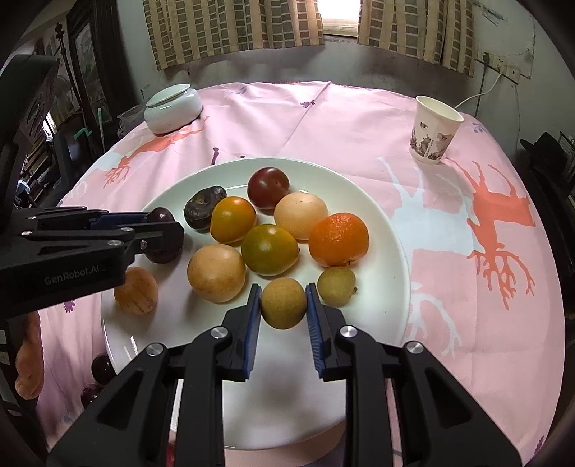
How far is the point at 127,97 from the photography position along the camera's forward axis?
104.1cm

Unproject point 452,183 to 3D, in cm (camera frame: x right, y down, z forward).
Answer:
(21.8, -6.6, 22.1)

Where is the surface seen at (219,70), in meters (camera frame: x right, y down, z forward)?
(-0.347, -0.868, 0.895)

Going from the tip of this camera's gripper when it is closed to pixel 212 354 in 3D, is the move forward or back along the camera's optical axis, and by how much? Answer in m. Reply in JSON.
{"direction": "back", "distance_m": 0.066}

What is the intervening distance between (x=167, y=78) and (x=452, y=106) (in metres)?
1.564

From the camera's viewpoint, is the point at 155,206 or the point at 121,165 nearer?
the point at 155,206

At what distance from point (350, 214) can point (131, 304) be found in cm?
18.4

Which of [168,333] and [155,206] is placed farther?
[155,206]

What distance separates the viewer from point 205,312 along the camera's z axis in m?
0.163

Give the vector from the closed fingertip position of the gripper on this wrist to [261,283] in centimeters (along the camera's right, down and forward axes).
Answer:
(-1.9, 0.3, 4.4)

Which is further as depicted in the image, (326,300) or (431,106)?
(431,106)

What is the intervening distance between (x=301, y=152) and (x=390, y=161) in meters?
0.123

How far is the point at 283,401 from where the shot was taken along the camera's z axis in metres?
0.117

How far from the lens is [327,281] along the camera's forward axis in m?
0.149

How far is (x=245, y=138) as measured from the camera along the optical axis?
1.076ft

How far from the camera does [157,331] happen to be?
152 millimetres

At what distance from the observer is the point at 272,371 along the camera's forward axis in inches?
5.22

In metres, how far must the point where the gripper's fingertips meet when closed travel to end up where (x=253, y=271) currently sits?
0.045

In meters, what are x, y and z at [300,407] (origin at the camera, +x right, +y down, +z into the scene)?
(0.010, 0.113, 0.112)

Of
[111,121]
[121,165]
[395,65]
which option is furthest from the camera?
[111,121]

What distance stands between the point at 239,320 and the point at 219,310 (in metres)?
0.086

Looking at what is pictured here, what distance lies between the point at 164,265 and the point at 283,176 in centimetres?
14.3

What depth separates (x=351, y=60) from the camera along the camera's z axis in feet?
2.285

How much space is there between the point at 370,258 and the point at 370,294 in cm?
2.9

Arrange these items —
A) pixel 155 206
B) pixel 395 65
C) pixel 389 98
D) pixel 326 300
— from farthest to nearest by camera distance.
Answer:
pixel 395 65 → pixel 389 98 → pixel 155 206 → pixel 326 300

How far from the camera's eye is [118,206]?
265 millimetres

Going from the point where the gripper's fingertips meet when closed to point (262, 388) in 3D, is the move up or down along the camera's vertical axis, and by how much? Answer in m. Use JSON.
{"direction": "down", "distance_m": 0.070}
